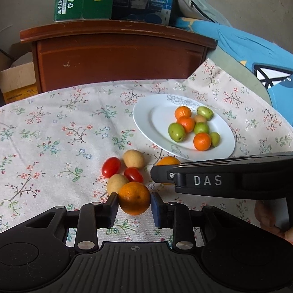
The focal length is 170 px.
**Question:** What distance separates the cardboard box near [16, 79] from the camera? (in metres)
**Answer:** 0.342 metres.

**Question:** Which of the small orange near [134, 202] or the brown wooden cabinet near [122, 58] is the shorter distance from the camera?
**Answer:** The small orange.

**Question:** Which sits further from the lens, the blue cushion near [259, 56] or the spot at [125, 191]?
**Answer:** The blue cushion near [259, 56].

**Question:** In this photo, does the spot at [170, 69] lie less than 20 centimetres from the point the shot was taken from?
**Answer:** No.

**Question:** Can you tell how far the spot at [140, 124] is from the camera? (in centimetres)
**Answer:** 27.2 centimetres.

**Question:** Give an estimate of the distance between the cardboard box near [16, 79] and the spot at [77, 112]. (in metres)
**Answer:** 0.273 metres.

